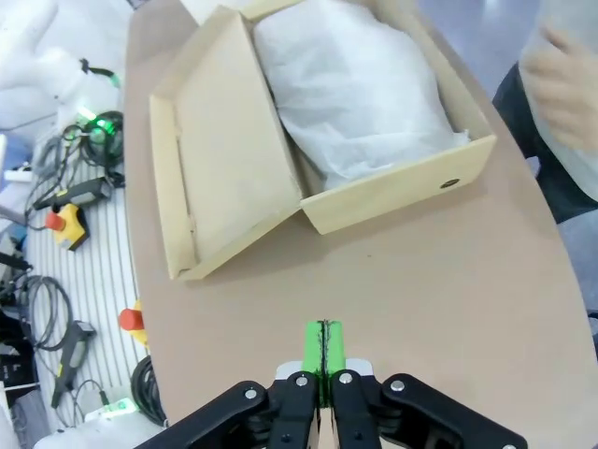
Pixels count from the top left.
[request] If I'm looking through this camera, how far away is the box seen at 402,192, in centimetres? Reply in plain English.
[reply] The box seen at 402,192 has a depth from the camera of 34 cm.
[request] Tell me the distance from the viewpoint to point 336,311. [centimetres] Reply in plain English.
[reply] Measured from the camera, point 336,311 is 39 cm away.
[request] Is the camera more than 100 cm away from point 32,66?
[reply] No
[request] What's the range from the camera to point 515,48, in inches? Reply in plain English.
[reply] The distance between the lens and point 515,48 is 48 in.
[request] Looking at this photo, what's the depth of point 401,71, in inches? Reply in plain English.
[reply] The camera sees point 401,71 at a depth of 12 in.
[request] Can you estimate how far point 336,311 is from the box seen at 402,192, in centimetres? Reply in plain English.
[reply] A straight line from the box seen at 402,192 to point 336,311 would be 16 cm long.
